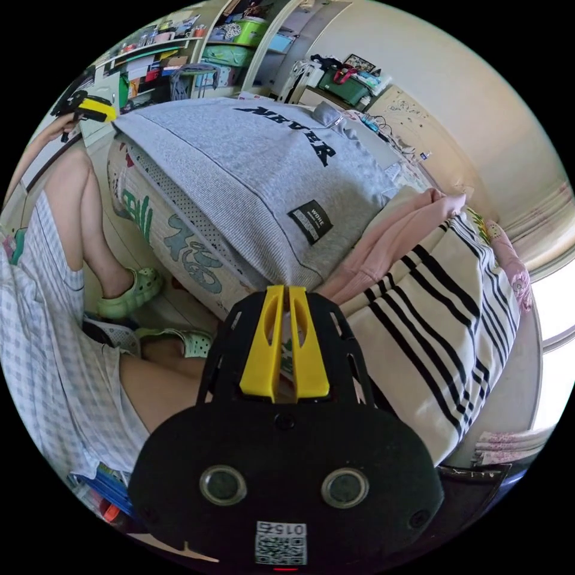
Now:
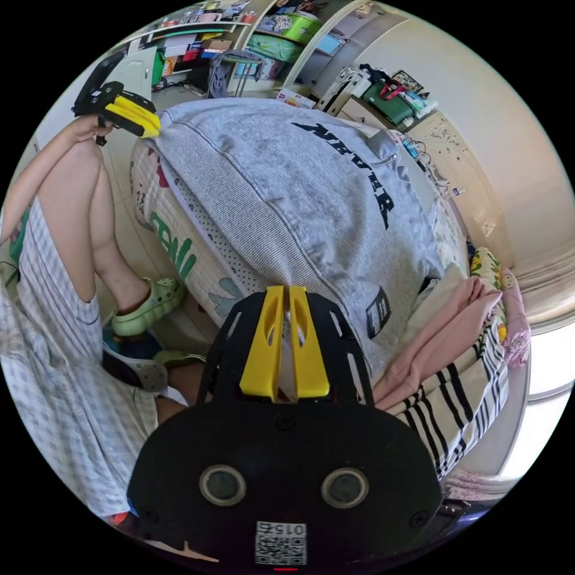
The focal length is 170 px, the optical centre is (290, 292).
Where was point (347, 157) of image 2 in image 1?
[284, 123]
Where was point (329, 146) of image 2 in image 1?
[266, 119]
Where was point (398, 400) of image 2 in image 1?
[357, 288]
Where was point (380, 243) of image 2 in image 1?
[316, 172]
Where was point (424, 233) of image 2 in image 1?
[380, 178]
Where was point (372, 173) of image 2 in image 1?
[310, 132]
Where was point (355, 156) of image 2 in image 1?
[294, 122]
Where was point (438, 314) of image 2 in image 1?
[391, 215]
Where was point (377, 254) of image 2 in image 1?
[311, 178]
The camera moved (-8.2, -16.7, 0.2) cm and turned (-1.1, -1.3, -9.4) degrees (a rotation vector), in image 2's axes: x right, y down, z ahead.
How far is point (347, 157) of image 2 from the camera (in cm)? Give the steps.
In image 1: (284, 123)
Lens distortion: too large to triangulate
Estimated depth ≈ 37.5 cm
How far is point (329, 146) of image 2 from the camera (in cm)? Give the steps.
In image 1: (266, 119)
Lens distortion: too large to triangulate
Estimated depth ≈ 35.2 cm
